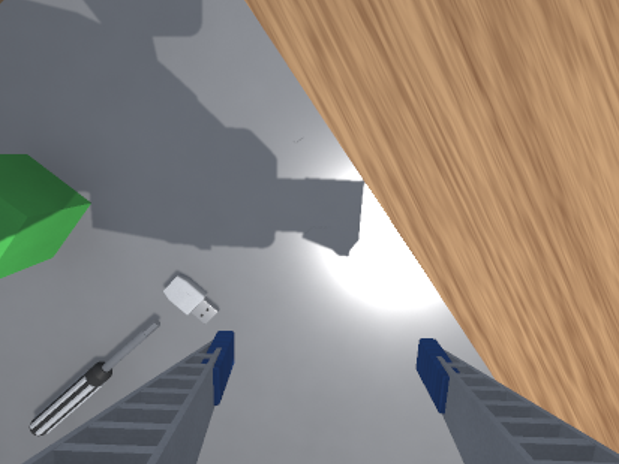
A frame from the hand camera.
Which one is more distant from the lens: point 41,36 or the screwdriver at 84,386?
The screwdriver at 84,386
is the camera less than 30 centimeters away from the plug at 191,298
Yes
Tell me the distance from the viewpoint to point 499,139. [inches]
7.1 inches
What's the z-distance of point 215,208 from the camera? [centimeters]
19.0 centimeters
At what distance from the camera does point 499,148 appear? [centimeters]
18.3 centimeters
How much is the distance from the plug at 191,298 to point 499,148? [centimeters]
19.7 centimeters
